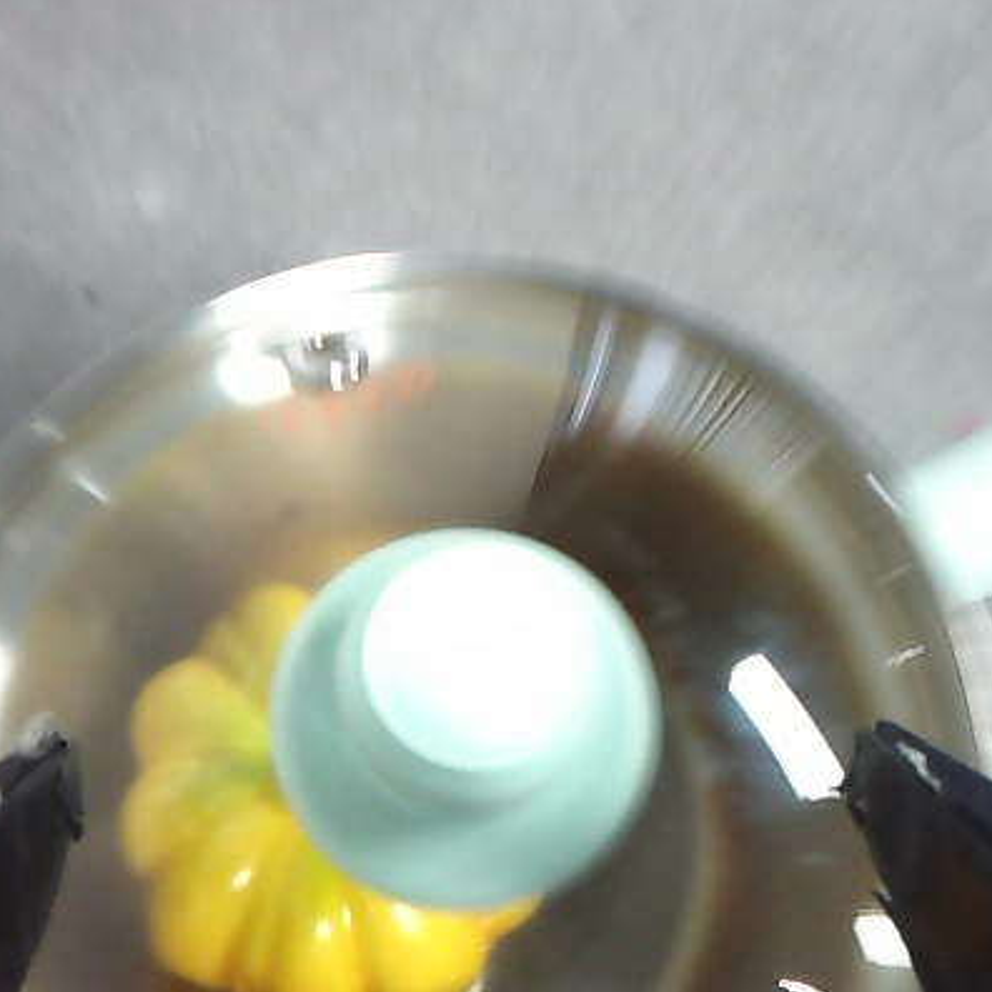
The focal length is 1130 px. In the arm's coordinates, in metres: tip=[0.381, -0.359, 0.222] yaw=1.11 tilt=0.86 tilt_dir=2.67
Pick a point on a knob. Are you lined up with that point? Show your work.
Knob: pixel (464, 717)
Spot straight below the gripper: (478, 773)
Error right in the picture ≈ -0.001 m
Error up in the picture ≈ 0.005 m
Picture right, in the arm's axes = (cos(yaw), sin(yaw)) = (cos(1.11), sin(1.11)) = (0.445, 0.896)
Picture up, in the arm's axes = (-sin(yaw), cos(yaw)) = (-0.896, 0.445)
Move = error right × picture right + error up × picture up = -0.001 × (0.445, 0.896) + 0.005 × (-0.896, 0.445) = (-0.005, 0.001) m
Goal = tip + move = (0.381, -0.359) + (-0.005, 0.001) = (0.376, -0.358) m
Length of the move = √((-0.005)² + 0.001²) = 0.005 m
Lined up (within 0.02 m)? 0.005 < 0.02, so yes
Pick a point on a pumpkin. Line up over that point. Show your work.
Pumpkin: pixel (239, 893)
Spot straight below the gripper: (478, 773)
Error right in the picture ≈ -0.039 m
Error up in the picture ≈ 0.000 m
Picture right, in the arm's axes = (cos(yaw), sin(yaw)) = (cos(1.11), sin(1.11)) = (0.445, 0.896)
Picture up, in the arm's axes = (-sin(yaw), cos(yaw)) = (-0.896, 0.445)
Move = error right × picture right + error up × picture up = -0.039 × (0.445, 0.896) + 0.000 × (-0.896, 0.445) = (-0.017, -0.035) m
Goal = tip + move = (0.381, -0.359) + (-0.017, -0.035) = (0.364, -0.394) m
Length of the move = √((-0.017)² + (-0.035)²) = 0.039 m
Lined up to begin with (within 0.02 m)? 0.039 ≥ 0.02, so no
